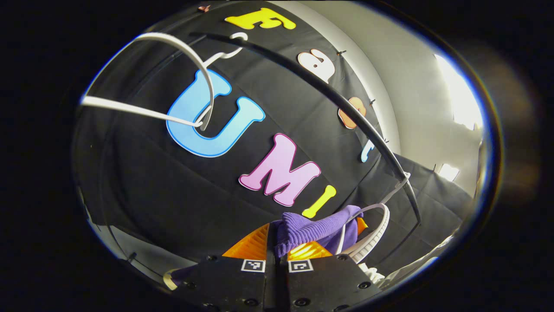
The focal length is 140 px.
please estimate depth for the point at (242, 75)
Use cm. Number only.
42
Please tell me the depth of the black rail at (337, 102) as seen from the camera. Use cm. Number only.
15
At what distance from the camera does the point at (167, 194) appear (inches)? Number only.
17
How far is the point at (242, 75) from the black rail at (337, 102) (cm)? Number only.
43
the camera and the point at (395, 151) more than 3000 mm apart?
No
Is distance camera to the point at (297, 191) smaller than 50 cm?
No
